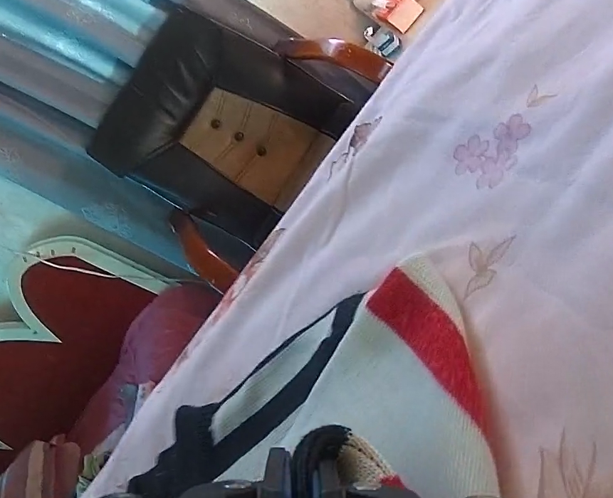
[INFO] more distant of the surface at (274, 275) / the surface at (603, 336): the surface at (274, 275)
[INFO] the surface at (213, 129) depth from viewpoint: 120.6 centimeters
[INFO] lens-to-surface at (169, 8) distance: 120.3 centimeters
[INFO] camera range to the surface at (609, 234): 14.9 centimeters
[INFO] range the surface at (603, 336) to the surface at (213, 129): 115.3 centimeters
